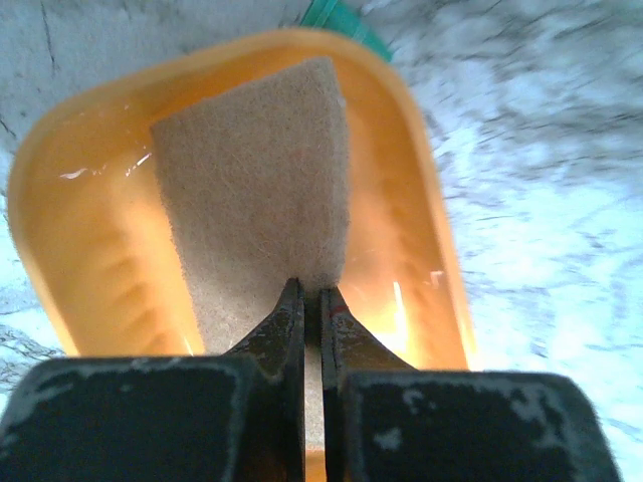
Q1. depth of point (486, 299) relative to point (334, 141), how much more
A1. approximately 10.3 centimeters

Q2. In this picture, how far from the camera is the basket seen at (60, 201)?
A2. approximately 16.6 centimeters

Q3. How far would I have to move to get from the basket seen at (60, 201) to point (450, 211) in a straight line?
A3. approximately 19.0 centimeters

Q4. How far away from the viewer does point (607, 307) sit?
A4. approximately 23.2 centimeters

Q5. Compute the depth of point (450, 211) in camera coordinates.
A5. approximately 21.8 centimeters

